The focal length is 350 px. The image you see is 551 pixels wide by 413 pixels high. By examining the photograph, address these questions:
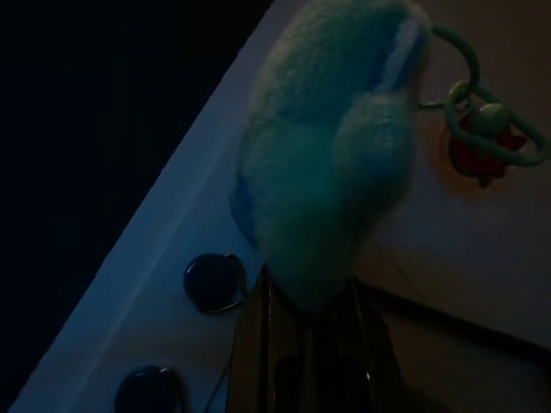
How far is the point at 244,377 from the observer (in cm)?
6.5

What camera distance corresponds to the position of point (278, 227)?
72 mm

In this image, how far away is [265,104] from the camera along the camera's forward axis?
0.079 m

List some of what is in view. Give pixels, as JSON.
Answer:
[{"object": "fluffy turquoise keyring", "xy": [331, 155]}, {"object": "hook knob", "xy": [214, 280]}]

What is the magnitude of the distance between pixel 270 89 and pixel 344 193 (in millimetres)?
31

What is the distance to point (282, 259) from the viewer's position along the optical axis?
73mm

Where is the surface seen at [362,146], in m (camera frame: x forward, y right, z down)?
(0.063, 0.016, -0.011)

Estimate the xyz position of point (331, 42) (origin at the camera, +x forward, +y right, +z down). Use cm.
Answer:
(7.2, 1.2, -3.5)

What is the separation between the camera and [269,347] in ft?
0.225

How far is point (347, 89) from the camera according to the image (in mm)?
71

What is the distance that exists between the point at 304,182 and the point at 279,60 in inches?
1.22

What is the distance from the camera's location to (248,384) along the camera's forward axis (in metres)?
0.064

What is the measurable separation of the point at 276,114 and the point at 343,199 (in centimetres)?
2.5

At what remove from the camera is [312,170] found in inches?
2.74
